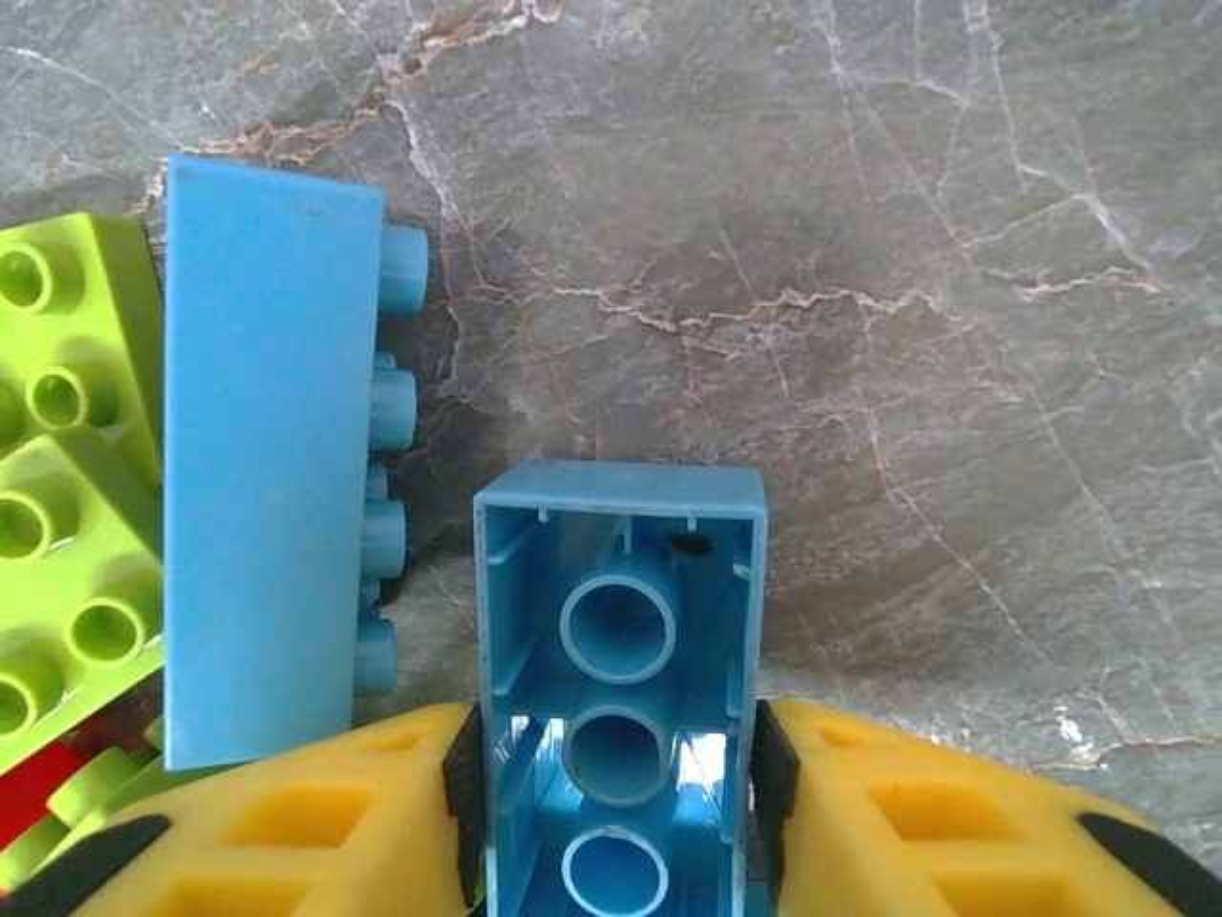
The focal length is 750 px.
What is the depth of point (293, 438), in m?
0.077
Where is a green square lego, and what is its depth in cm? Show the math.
Location: (79, 516)
Edges: (82, 426), (82, 719)
Size in the image = 719 − 426 = 293 px
Real size ≈ 3.7 cm
Depth = focal length × real size / size in the image = 750 × 3.7 / 293 = 9.5 cm
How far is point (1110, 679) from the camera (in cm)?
9.9
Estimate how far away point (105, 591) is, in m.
0.091
